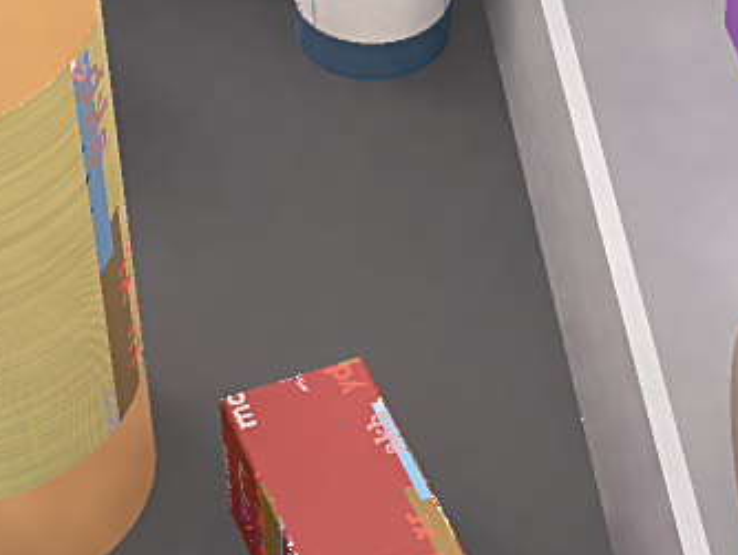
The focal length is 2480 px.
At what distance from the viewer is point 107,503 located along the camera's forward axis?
612 mm

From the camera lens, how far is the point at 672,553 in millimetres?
541

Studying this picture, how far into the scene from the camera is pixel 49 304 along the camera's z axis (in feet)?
1.809

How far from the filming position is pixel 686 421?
0.647 m
